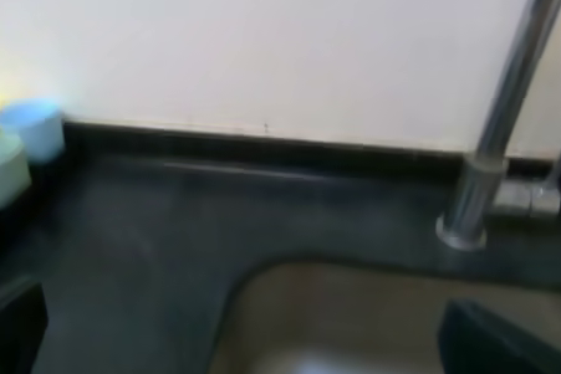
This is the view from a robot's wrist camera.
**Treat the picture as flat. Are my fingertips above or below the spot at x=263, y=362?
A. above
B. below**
A.

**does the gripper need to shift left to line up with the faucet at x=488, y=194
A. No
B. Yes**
A.

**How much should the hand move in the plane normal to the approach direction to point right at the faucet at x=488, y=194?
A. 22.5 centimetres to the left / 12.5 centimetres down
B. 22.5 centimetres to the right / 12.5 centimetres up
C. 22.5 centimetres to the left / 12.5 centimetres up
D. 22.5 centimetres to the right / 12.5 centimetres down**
D.

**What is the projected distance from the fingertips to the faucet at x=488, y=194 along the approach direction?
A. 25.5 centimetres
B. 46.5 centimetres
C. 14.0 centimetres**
A.

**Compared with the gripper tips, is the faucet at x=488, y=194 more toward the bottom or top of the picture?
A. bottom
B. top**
B.

